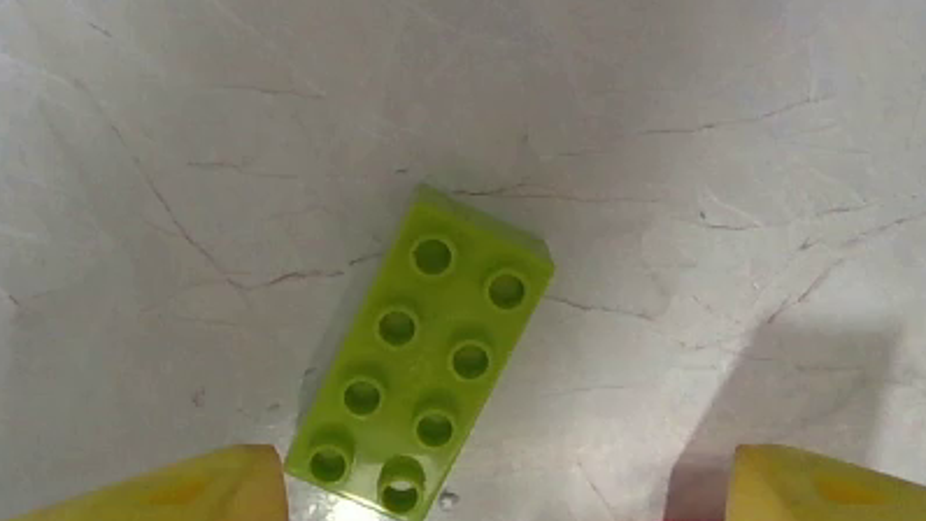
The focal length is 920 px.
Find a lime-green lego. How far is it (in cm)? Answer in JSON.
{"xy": [461, 280], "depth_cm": 18.1}
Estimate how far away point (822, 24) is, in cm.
19.7
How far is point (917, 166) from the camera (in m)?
0.20
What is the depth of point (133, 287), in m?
0.20
